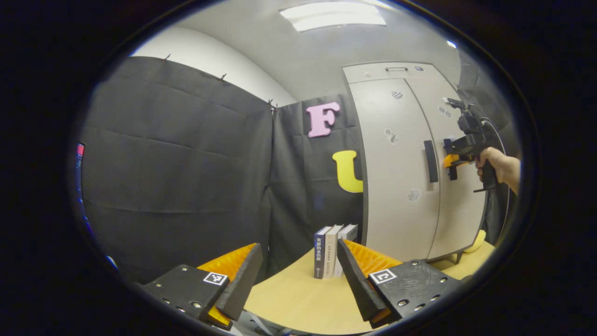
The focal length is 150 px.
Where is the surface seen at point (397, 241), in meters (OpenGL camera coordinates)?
(0.368, -0.294, -0.390)

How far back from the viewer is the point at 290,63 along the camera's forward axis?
1.957 meters

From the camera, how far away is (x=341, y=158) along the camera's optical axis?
1.062 metres

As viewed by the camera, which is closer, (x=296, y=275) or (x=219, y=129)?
(x=296, y=275)

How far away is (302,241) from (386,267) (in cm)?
124.2

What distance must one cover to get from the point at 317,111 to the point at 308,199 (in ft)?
2.737

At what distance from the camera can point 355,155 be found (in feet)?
3.310

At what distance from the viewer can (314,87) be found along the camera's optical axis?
249.1 centimetres

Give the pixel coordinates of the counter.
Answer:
(298, 293)

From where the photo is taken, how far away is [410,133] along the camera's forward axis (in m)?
0.403

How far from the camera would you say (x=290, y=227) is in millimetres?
1171

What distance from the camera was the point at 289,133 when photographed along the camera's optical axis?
1260 millimetres

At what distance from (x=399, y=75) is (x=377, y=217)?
0.690 metres

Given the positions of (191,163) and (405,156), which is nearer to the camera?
(405,156)

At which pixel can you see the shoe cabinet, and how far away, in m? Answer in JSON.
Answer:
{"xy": [396, 187], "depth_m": 0.422}

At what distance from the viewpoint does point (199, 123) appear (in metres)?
0.808

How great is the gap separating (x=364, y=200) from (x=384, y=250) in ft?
0.805

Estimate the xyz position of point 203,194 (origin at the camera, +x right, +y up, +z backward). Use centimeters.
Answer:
(-58.5, -17.8, -80.3)

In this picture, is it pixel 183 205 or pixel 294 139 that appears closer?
pixel 183 205
